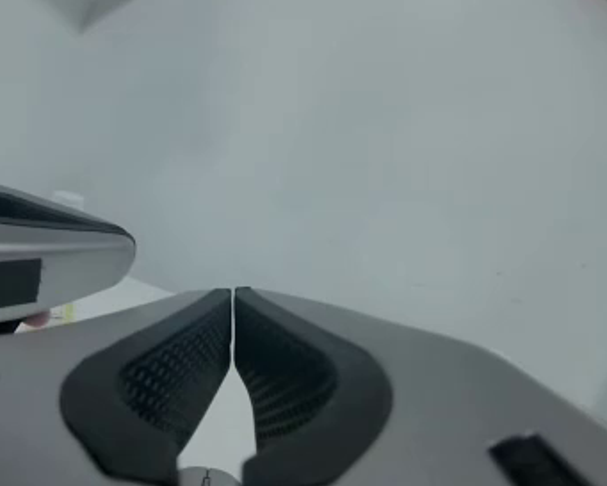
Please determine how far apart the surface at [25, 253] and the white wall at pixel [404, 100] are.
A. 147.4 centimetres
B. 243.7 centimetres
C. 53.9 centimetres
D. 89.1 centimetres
D.
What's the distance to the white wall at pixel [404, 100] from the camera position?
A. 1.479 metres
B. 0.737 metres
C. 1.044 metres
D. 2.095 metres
B.
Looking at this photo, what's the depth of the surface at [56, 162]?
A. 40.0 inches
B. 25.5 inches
B.
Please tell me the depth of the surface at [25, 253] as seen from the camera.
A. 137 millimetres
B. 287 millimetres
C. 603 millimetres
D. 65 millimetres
D.
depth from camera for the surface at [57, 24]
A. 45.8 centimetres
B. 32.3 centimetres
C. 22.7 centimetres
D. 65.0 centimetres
A.
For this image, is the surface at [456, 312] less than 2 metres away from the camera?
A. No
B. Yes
B.
